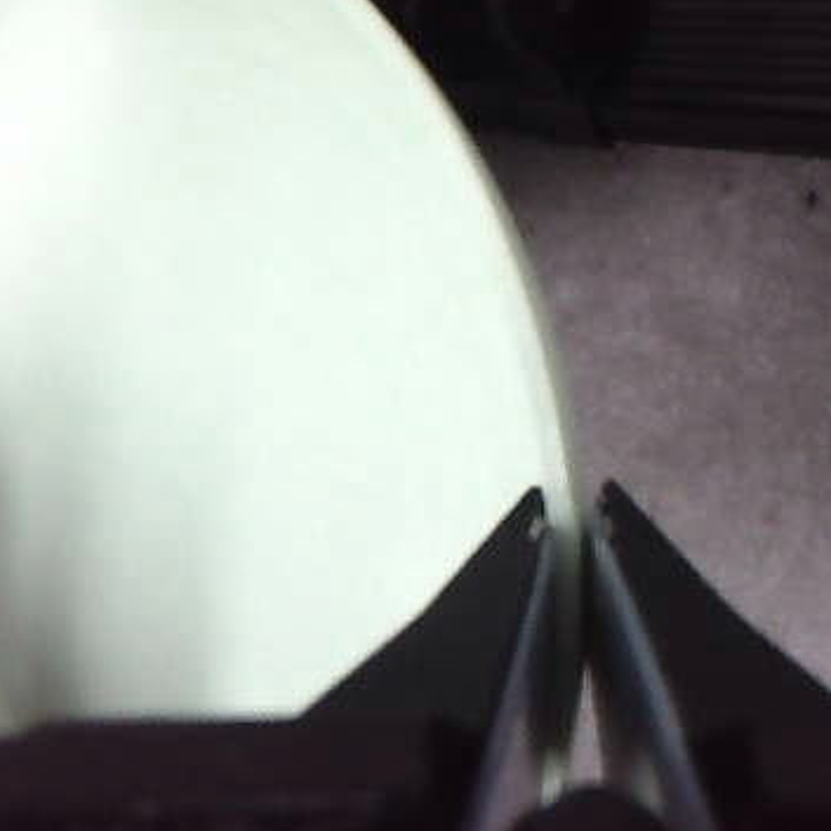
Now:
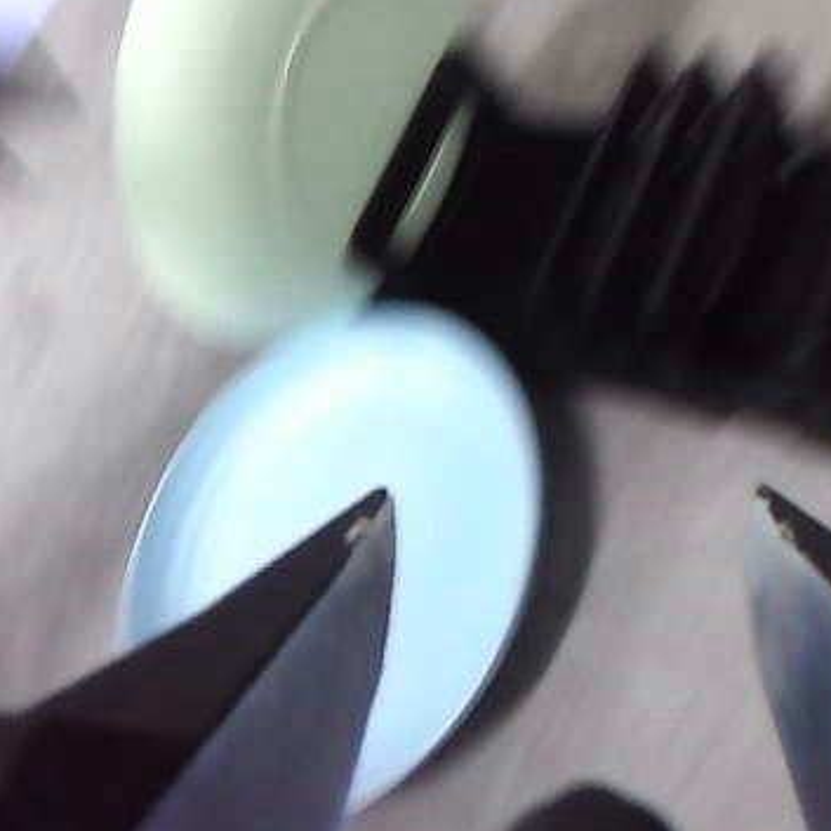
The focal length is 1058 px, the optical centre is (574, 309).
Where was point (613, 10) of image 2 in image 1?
out of view
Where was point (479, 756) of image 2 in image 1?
hidden
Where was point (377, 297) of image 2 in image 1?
hidden
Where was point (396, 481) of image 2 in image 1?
[138, 270]
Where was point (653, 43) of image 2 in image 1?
out of view
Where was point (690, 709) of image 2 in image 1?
hidden
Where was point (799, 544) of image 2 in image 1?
on the gripper
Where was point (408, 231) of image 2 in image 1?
out of view
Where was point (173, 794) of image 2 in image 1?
on the gripper
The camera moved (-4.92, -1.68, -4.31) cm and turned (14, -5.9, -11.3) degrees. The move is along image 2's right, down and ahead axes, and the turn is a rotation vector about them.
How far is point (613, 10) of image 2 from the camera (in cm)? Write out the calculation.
In image 1: out of view, so can't triangulate
Depth by eye ≈ 51.2 cm
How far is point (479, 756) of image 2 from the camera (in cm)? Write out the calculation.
In image 1: hidden, so can't triangulate
Depth by eye ≈ 37.4 cm
